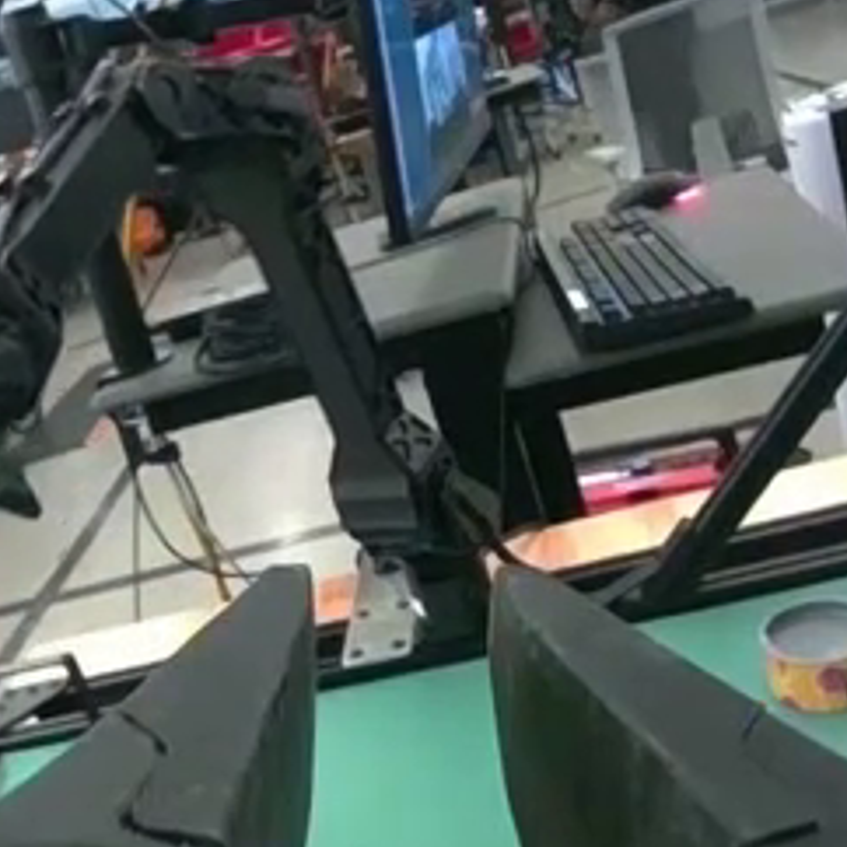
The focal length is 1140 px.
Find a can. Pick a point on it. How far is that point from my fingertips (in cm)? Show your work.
Where the fingertips would meet: at (405, 615), depth ≈ 11.0 cm
Can: at (824, 635), depth ≈ 63.8 cm
Ahead = object depth - fingertip depth = 63.8 - 11.0 = 52.8 cm
Right of the fingertips ≈ 28.6 cm
Down from the fingertips ≈ 10.4 cm
Distance = √(ahead² + right² + down²) = √(52.8² + 28.6² + 10.4²) = 60.9 cm
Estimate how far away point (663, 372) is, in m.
1.099
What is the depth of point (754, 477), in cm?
72.3
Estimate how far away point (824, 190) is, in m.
1.769
